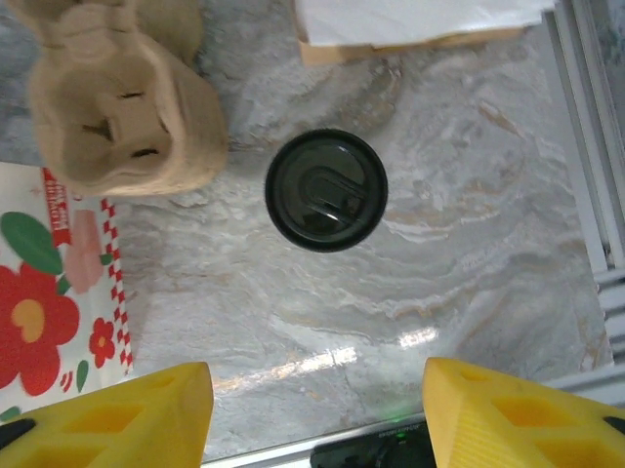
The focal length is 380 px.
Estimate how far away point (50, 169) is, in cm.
26.2
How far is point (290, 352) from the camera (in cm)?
40.0
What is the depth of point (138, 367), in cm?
41.1
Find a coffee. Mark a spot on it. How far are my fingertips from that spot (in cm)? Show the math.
Where the fingertips would meet: pixel (318, 378), depth: about 9.3 cm
Coffee: pixel (325, 190), depth: about 26.1 cm
Ahead = object depth - fingertip depth = 26.1 - 9.3 = 16.8 cm
Right of the fingertips: about 0.7 cm
Down from the fingertips: about -6.5 cm
Distance = sqrt(ahead^2 + right^2 + down^2) = sqrt(16.8^2 + 0.7^2 + (-6.5)^2) = 18.0 cm
